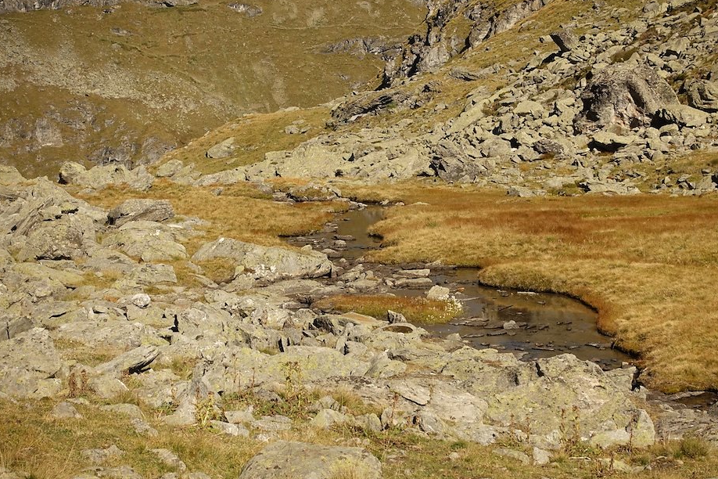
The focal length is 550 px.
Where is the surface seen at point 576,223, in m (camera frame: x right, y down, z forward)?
(21.87, -1.60, 55.25)

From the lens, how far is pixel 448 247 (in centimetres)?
4995

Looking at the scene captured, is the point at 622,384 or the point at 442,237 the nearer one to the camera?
the point at 622,384

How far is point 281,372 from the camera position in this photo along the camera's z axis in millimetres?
18064

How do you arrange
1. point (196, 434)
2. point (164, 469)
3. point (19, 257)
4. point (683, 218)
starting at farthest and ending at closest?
point (683, 218) > point (19, 257) > point (196, 434) > point (164, 469)

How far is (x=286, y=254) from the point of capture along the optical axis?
4389 cm

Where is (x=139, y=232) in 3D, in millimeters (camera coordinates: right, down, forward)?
(-18459, -615, 46842)

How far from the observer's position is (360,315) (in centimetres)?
3109

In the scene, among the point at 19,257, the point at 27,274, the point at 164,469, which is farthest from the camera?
the point at 19,257

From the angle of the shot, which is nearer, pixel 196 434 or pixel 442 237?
pixel 196 434

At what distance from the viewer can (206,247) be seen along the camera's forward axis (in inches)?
1809

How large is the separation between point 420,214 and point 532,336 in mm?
36998

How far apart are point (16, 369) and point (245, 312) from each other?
1452 cm

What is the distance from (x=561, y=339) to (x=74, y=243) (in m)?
34.0

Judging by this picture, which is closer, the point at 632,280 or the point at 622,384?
the point at 622,384

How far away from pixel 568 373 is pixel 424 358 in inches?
244

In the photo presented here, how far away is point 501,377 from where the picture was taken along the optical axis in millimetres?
18410

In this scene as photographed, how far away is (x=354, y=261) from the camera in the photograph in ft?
160

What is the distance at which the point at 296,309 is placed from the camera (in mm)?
34071

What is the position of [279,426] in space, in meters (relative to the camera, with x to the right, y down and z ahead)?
(-1.94, 4.58, 13.48)

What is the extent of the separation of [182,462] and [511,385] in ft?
37.0

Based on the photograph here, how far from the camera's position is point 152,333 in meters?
22.1

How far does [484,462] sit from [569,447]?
322cm
